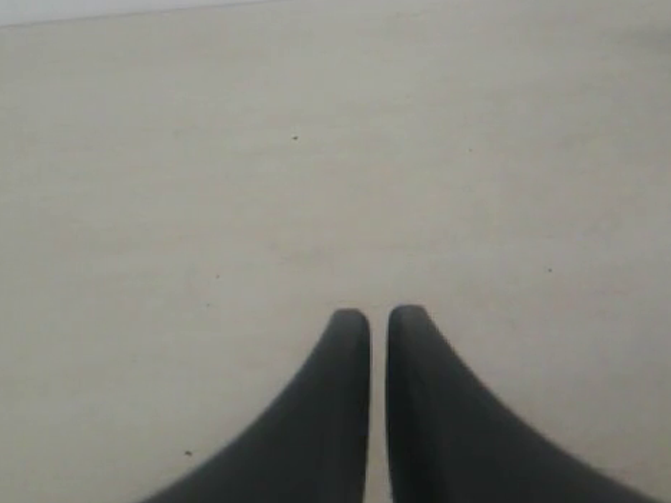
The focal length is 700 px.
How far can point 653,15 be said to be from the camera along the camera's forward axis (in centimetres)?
54.3

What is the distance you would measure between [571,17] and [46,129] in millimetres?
399

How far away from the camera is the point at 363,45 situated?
1.744ft

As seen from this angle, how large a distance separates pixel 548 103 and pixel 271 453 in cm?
43.0

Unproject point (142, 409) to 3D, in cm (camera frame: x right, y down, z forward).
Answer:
(-8.0, 6.5, 30.7)

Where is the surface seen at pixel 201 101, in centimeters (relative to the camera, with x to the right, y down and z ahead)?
(-9.2, -10.3, 48.5)

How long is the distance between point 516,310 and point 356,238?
0.304 ft

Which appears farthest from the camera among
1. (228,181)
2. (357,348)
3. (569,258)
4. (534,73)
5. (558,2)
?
(558,2)

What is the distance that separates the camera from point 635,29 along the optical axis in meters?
0.527

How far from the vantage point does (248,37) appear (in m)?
0.549

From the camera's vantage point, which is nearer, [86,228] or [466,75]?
[86,228]

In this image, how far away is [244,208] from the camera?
1.306 ft

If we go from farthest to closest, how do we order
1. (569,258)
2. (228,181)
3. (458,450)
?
1. (228,181)
2. (569,258)
3. (458,450)

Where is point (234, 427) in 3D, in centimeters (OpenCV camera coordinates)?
(-4.1, 7.1, 29.7)

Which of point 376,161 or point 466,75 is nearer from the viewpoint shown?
point 376,161

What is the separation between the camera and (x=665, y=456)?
274 millimetres

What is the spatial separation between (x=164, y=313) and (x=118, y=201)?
0.096 m

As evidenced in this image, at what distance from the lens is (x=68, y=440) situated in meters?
0.299

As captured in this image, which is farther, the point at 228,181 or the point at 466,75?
the point at 466,75

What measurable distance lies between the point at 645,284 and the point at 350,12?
1.143 feet

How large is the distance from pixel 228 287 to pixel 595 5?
0.404 meters

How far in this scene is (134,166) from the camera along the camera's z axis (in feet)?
1.418

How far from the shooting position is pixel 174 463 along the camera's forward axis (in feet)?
0.944
